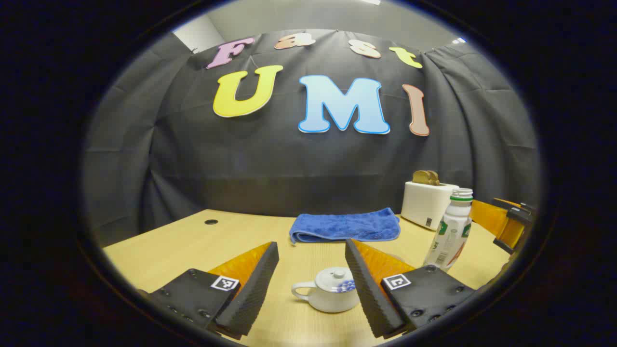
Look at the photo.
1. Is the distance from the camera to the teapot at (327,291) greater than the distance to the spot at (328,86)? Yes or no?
No
